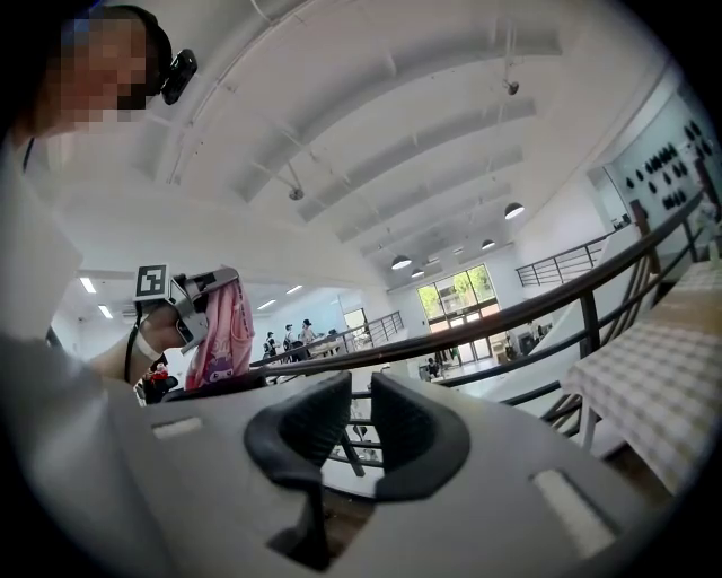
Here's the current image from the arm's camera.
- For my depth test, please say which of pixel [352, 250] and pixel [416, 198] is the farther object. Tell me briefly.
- Looks like pixel [352, 250].
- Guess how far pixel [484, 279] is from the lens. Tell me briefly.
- 6.55 m or so.
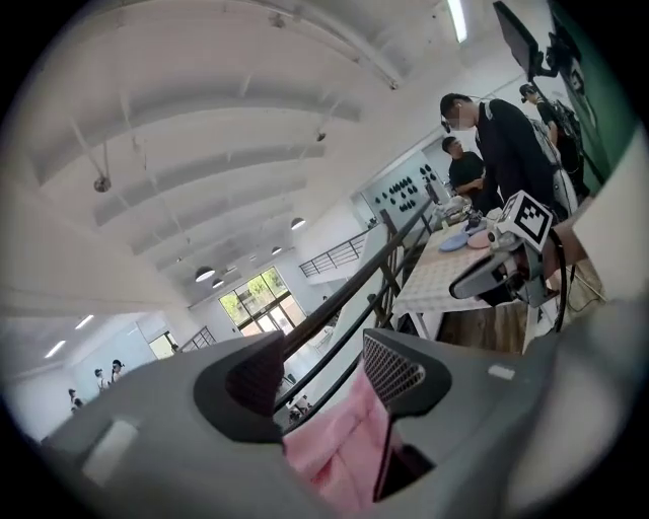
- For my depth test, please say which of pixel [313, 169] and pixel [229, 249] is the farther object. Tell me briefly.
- Looks like pixel [229, 249].
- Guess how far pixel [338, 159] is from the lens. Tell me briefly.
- 4.41 m or so.
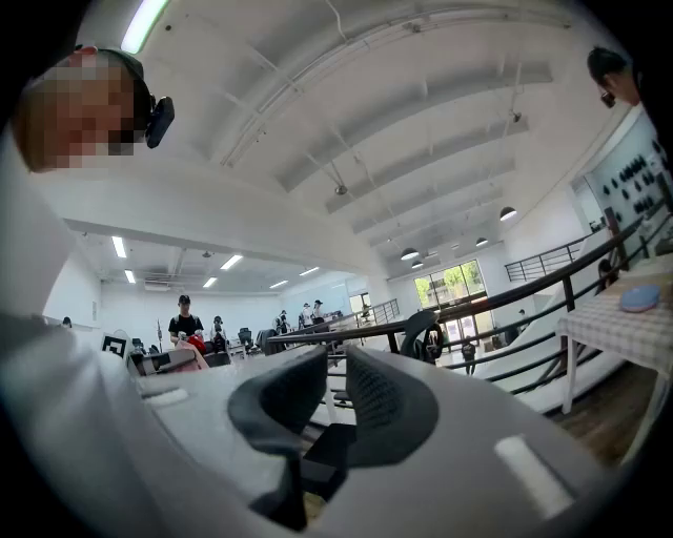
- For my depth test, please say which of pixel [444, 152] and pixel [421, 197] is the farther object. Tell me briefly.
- Looks like pixel [421, 197].
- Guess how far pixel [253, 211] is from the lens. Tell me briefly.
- 2.26 m or so.
